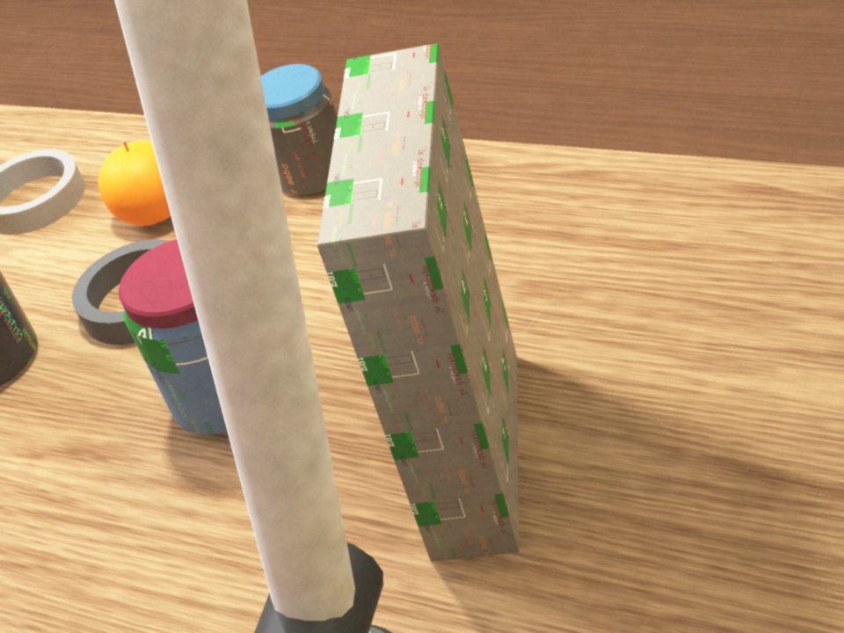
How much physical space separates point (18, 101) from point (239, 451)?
2.285 metres

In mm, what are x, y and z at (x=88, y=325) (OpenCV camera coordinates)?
(-265, 7, 1071)

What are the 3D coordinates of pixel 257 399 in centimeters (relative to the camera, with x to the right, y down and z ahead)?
(-6.9, 3.5, 56.4)

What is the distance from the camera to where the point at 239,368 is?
1.811 ft

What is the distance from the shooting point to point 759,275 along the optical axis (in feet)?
3.160

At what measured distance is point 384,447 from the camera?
0.922 metres

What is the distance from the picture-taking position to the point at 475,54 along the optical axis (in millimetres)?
2443

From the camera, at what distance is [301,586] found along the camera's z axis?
658 mm

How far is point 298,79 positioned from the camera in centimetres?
112.0

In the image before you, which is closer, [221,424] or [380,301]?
[380,301]

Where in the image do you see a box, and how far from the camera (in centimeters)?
(424,301), 69.3 centimeters

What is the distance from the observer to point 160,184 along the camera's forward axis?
1142mm

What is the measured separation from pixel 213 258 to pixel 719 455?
0.446 meters

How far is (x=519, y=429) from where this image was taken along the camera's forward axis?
35.67 inches

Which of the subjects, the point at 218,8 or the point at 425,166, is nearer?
the point at 218,8

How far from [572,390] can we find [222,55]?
0.517 metres

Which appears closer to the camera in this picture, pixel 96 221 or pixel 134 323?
pixel 134 323

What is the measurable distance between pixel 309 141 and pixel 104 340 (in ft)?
0.767
